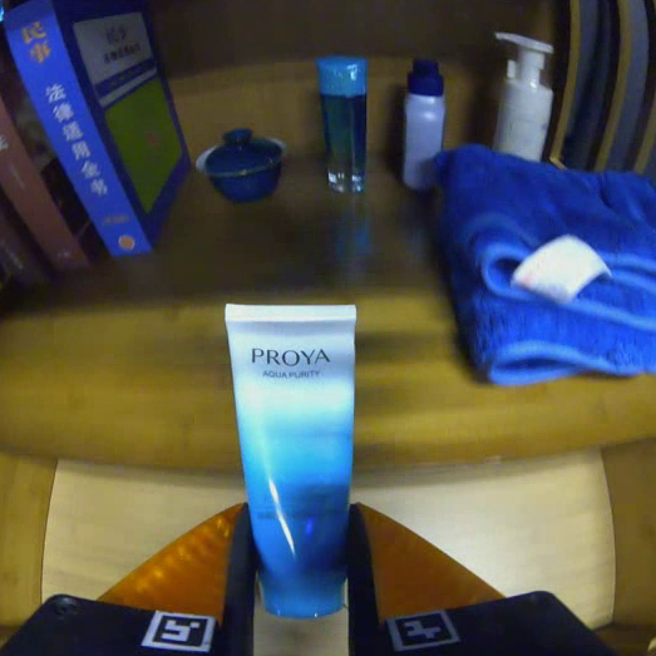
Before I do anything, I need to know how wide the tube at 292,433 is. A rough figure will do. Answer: approximately 3 cm
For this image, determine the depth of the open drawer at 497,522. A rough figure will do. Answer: approximately 26 cm
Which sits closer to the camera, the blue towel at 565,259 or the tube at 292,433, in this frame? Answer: the tube
